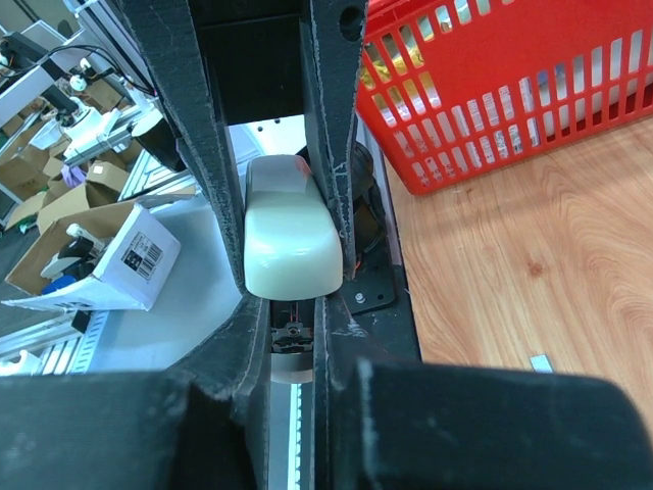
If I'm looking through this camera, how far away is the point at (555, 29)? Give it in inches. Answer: I'd estimate 14.9in.
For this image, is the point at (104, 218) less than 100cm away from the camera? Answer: Yes
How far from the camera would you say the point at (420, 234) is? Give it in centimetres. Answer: I'd estimate 49.8cm.
